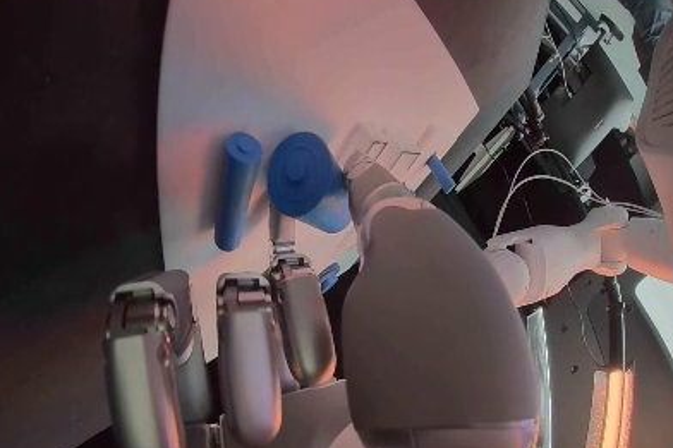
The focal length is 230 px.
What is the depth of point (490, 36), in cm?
15.9
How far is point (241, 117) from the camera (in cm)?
7.9
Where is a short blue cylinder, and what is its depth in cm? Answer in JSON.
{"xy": [241, 151], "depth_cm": 7.6}
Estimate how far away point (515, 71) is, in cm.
29.4
